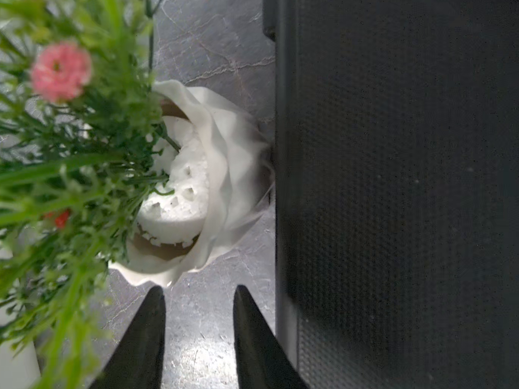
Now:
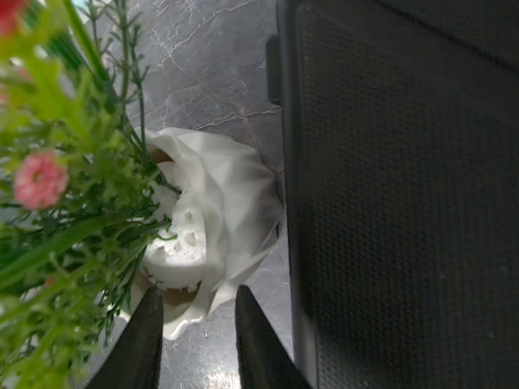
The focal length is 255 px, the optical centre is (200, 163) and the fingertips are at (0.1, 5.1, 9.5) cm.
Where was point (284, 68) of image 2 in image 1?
out of view
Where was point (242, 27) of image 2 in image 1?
out of view
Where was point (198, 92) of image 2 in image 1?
[190, 44]
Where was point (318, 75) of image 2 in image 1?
out of view
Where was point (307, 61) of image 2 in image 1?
out of view
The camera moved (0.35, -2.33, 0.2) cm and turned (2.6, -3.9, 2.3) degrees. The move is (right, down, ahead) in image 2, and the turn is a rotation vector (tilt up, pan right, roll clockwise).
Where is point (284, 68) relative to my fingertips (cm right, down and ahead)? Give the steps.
Match in image 1: out of view, so can't triangulate
Estimated depth ~ 9.4 cm
Right of the camera ~ 3.1 cm
Down from the camera ~ -3.3 cm
From the fingertips = (right, down, depth) - fingertips = (3.1, -3.3, 9.4) - (0.1, 5.1, 9.5) = (3.0, -8.4, -0.1) cm
Would the fingertips close on that exact spot? no
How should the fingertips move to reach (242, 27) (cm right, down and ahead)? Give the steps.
Match in image 1: out of view, so can't triangulate
Estimated depth ~ 17.1 cm
Right of the camera ~ 2.8 cm
Down from the camera ~ -8.5 cm
From the fingertips = (right, down, depth) - fingertips = (2.8, -8.5, 17.1) - (0.1, 5.1, 9.5) = (2.7, -13.6, 7.6) cm
Would the fingertips close on that exact spot? no
